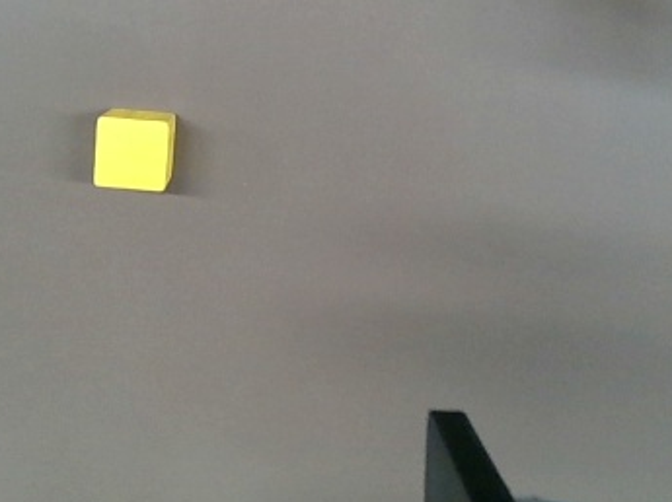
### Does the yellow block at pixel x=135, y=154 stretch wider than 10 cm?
no

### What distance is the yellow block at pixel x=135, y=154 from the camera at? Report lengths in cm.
51.3 cm.

